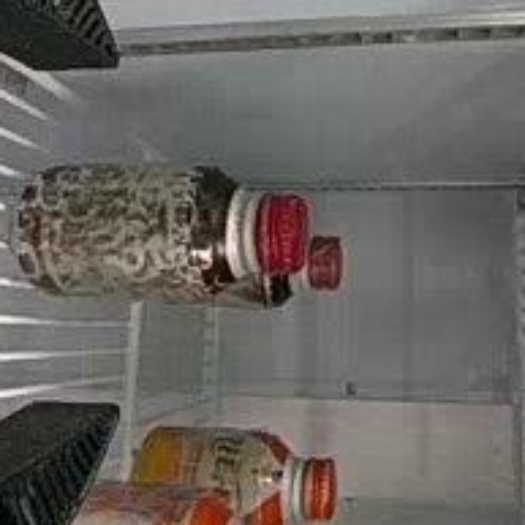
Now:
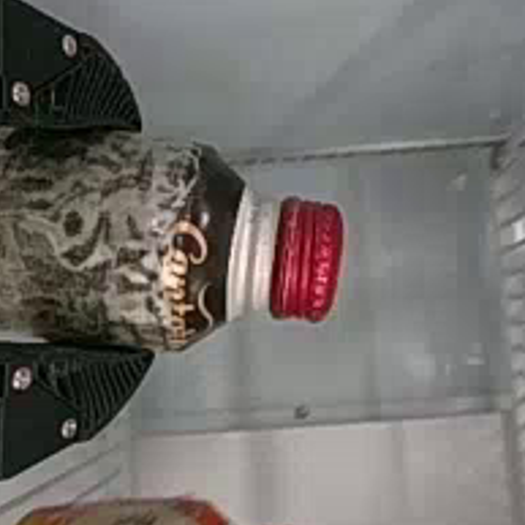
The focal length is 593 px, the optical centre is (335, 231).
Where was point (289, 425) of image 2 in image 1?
[342, 398]
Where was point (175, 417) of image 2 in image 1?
[254, 383]
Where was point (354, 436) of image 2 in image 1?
[392, 411]
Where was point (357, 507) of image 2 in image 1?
[390, 467]
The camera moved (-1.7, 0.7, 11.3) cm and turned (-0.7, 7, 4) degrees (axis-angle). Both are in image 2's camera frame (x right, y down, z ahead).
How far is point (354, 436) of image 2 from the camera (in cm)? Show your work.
Match in image 1: (392, 411)
Lens distortion: small
Corrected for the turn = (392, 411) rotated by (0.7, -7, -4) degrees = (331, 400)
Parallax in y = 400 - 436 = -36 px
Pixels from centre = 400 - 231 = 169 px
Depth = (focal length * move down - pixels from centre * move ahead) / parallax = (593 * 0.7 - 169 * 11.3) / (-36) = (415.1 - 1909.7) / (-36) = -1494.6 / (-36) = 41.5 cm
